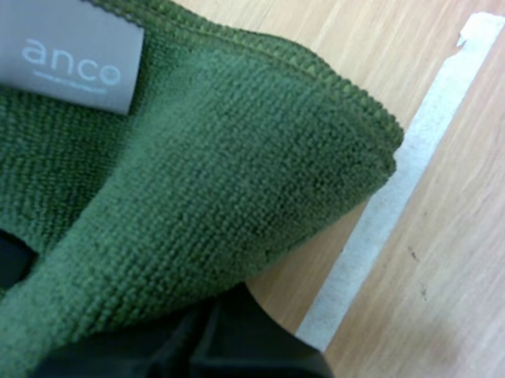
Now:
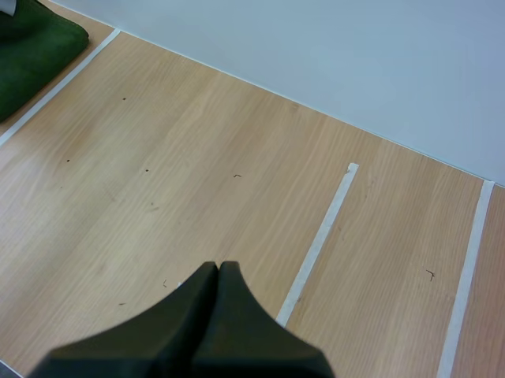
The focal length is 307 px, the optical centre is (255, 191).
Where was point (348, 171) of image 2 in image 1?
[461, 45]
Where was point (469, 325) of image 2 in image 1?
out of view
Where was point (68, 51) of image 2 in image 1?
out of view
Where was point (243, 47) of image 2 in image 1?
out of view
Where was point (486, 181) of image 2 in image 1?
out of view
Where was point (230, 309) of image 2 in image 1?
on the gripper
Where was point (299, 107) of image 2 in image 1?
out of view
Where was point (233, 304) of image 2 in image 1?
on the gripper
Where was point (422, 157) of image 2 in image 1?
out of view
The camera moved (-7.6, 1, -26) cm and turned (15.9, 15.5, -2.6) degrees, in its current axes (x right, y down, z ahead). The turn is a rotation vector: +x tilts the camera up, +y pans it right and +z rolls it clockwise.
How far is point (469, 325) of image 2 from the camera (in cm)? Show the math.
In image 1: out of view, so can't triangulate
Estimated depth ≈ 32.2 cm
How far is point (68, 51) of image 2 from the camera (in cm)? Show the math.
In image 1: out of view, so can't triangulate
Estimated depth ≈ 47.0 cm
